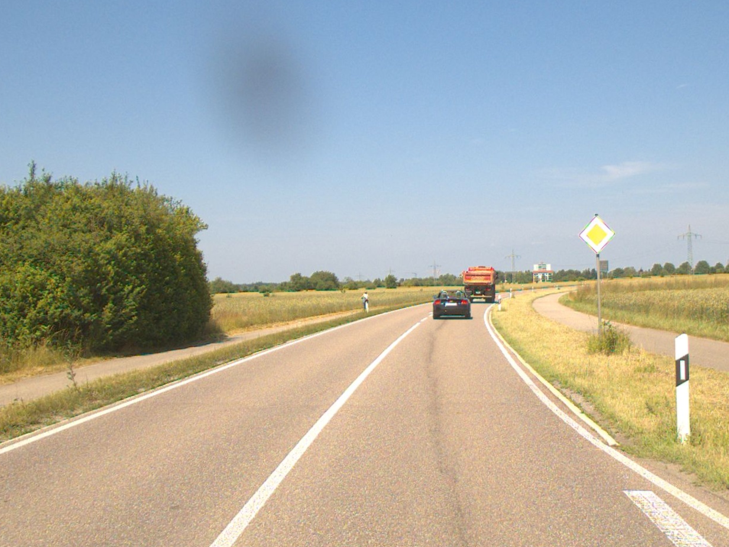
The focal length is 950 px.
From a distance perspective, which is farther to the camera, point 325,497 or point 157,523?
point 325,497

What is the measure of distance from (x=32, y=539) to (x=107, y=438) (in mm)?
4041

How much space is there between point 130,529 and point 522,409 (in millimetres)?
6882

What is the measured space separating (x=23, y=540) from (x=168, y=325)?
29.1 metres

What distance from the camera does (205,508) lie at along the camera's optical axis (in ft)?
22.3

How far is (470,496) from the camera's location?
7.04 m

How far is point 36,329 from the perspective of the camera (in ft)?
95.3

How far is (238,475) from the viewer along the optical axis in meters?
7.95

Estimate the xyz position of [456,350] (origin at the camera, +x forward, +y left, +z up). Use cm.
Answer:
(2329, -226, -180)

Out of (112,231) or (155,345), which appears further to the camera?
(155,345)

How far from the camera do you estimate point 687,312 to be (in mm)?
35208

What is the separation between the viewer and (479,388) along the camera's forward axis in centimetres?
1454

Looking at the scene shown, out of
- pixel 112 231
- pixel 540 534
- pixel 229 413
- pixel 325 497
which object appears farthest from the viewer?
pixel 112 231

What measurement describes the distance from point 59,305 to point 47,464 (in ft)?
72.0

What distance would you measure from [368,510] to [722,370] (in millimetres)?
11397

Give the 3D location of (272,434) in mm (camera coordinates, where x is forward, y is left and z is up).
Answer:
(10102, 965, -1606)

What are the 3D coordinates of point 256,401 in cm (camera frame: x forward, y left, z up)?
(1316, 146, -166)

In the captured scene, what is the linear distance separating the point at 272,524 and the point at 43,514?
5.20 feet

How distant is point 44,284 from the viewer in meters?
29.8

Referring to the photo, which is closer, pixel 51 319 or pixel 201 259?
pixel 51 319

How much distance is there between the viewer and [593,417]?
11.5 metres

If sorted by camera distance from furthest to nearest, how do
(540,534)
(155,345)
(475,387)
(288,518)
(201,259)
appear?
(201,259), (155,345), (475,387), (288,518), (540,534)

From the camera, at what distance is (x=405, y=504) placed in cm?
677
